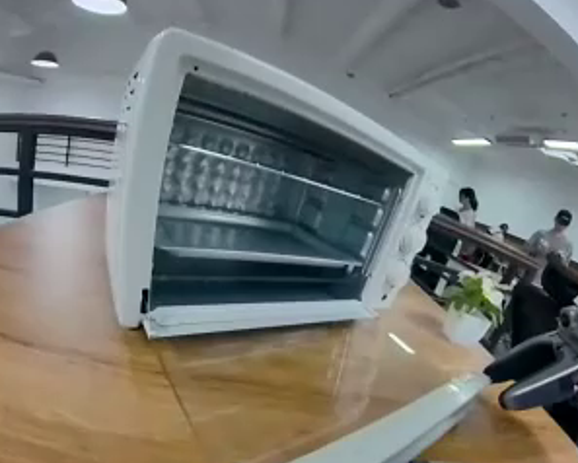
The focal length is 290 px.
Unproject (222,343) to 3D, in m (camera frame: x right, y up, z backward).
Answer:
(-0.076, -0.121, -0.309)

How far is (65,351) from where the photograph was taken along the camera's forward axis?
232mm

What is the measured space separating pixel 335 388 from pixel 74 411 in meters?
0.25

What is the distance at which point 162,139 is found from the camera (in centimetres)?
23.3

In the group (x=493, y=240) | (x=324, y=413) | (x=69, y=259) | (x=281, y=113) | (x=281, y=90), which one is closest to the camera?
(x=324, y=413)

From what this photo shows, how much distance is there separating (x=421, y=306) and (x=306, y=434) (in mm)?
535

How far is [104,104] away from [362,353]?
254.89 inches

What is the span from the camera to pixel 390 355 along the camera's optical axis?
14.88 inches

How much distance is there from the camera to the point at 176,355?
0.27 meters

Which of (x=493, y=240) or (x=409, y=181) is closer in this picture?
(x=409, y=181)

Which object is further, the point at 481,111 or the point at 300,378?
the point at 481,111

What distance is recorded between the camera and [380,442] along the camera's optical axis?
15.9cm

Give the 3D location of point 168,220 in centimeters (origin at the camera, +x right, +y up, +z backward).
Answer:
(-18.3, 2.1, -45.0)

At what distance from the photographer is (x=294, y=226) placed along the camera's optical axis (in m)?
0.60

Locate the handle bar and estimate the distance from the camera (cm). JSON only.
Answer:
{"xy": [364, 454], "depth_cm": 14.6}

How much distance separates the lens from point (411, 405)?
0.21 meters

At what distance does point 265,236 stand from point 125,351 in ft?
0.99

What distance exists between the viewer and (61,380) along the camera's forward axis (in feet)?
0.65
